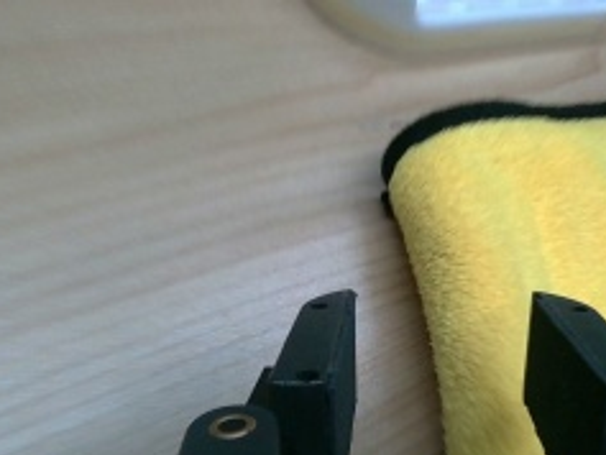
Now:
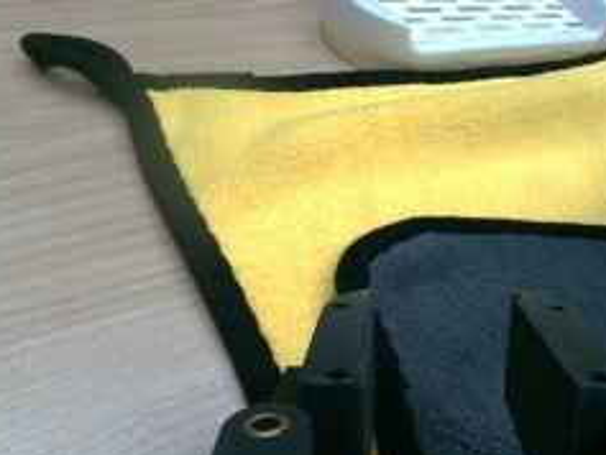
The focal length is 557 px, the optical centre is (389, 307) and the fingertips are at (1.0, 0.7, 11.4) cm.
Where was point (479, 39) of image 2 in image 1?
[485, 9]
